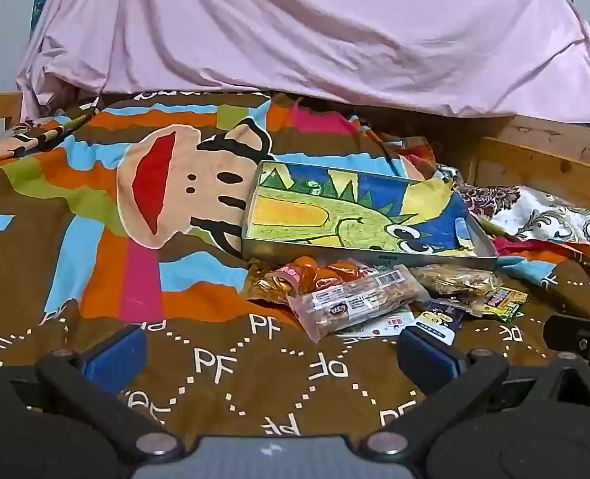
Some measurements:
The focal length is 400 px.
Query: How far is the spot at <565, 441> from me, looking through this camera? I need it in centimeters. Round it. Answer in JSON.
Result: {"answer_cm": 5}
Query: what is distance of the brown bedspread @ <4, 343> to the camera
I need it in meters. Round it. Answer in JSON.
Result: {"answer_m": 0.22}
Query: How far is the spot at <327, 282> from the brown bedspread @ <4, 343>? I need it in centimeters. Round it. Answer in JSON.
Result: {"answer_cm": 31}
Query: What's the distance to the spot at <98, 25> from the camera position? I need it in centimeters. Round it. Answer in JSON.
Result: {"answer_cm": 79}
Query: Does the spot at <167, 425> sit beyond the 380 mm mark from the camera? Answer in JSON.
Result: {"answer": false}
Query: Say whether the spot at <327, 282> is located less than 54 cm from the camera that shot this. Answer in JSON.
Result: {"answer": true}
